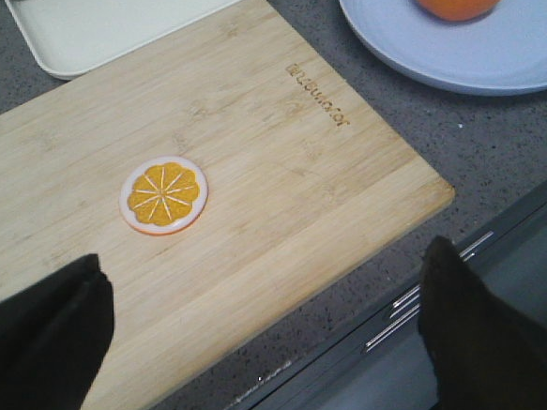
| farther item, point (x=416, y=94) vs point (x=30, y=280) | point (x=416, y=94) |
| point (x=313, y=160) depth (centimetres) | 31.3 |
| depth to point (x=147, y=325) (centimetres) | 26.8 |
